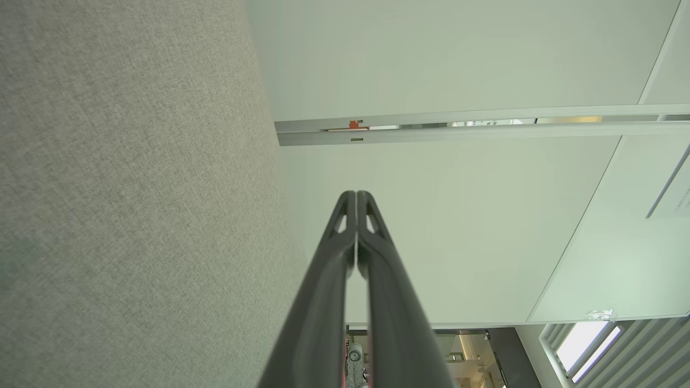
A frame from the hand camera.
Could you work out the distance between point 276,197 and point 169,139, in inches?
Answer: Best guess: 8.9 in.
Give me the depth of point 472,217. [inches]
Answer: Roughly 35.3 in.
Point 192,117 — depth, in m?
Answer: I'd say 0.219 m.
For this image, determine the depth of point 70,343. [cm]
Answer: Point 70,343 sits about 12.7 cm away.
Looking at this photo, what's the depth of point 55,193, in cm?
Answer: Estimated at 12.2 cm.
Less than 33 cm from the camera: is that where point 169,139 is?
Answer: yes
